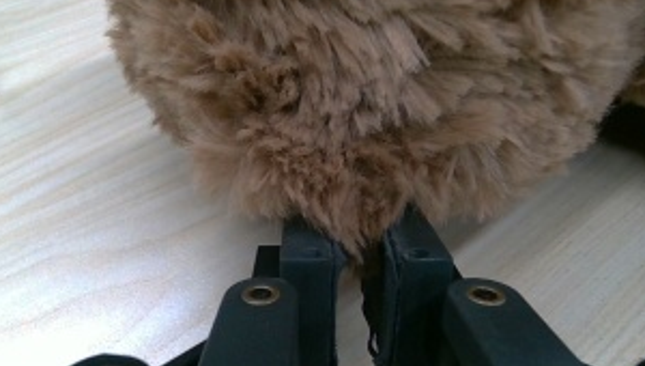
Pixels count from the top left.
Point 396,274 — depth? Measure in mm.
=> 75 millimetres
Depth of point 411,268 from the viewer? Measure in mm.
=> 75 millimetres
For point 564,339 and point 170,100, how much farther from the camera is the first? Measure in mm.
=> 34 millimetres
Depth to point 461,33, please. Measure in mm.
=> 82 millimetres
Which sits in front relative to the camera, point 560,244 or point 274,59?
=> point 274,59
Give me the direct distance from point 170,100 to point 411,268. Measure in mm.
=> 54 millimetres
